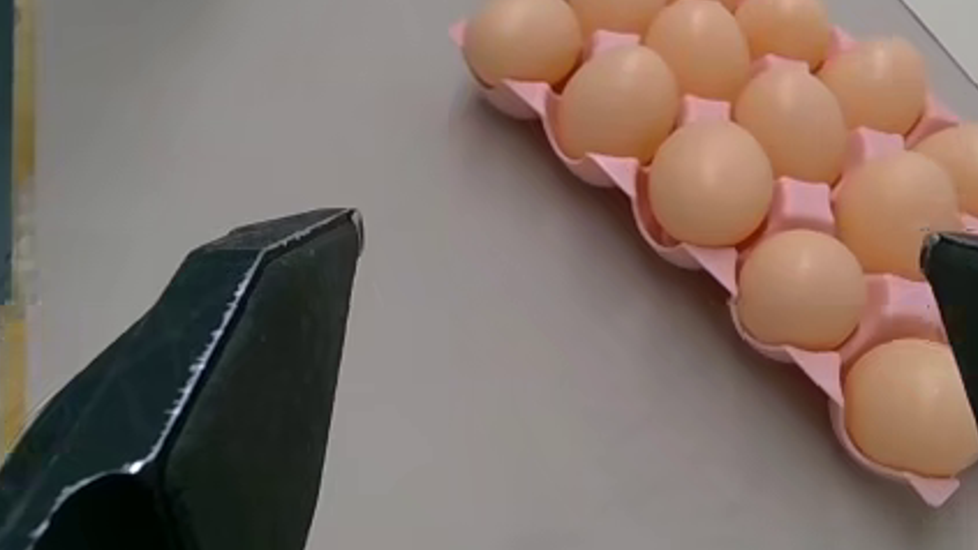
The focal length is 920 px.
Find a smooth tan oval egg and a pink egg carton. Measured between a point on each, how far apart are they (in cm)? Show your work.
Smooth tan oval egg: pixel (907, 412), depth ≈ 24.4 cm
Pink egg carton: pixel (898, 303), depth ≈ 27.8 cm
Gap in the image plane ≈ 2.6 cm
Depth gap = 27.8 - 24.4 = 3.4 cm
Total distance = sqrt(gap in the image plane^2 + depth gap^2) = sqrt(2.6^2 + 3.4^2) = 4.3 cm
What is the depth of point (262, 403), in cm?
7.0
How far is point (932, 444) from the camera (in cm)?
23.9
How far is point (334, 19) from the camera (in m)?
0.36
